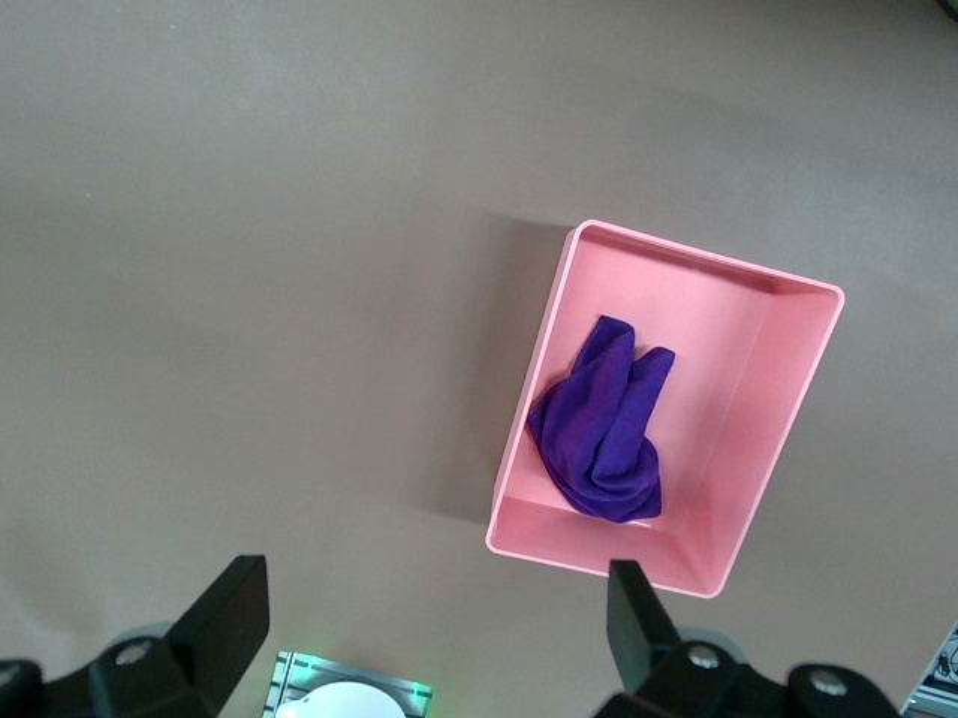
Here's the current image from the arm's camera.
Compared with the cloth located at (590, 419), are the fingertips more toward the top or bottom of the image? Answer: bottom
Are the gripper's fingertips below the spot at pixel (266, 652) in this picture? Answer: no
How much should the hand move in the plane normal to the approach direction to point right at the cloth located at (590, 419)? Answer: right: 12.1 cm / down: 4.5 cm
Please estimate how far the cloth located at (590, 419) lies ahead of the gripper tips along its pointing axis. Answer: roughly 40.4 cm
